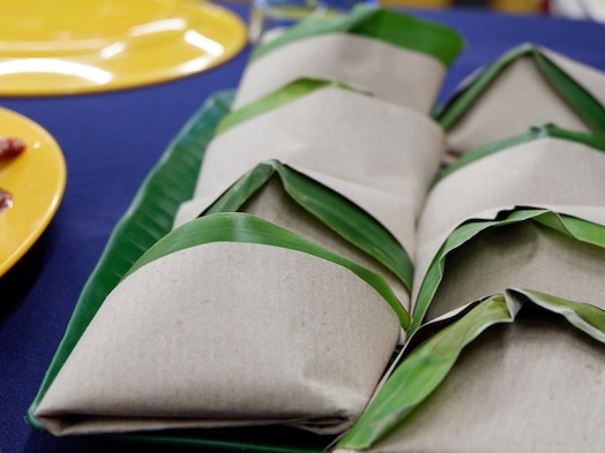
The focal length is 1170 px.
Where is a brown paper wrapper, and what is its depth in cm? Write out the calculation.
Location: (226, 346)
Edge pixels: (57, 377), (396, 318)
Size in the image = sqrt((396 - 57)^2 + (377 - 318)^2) = 344 px
True size ≈ 12.6 cm
Distance = focal length * true size / size in the image = 1170 * 12.6 / 344 = 42.9 cm
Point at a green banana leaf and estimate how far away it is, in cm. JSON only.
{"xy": [471, 327], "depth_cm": 42.3}
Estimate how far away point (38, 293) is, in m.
0.545
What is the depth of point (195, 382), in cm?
41.7
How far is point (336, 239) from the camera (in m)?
0.503
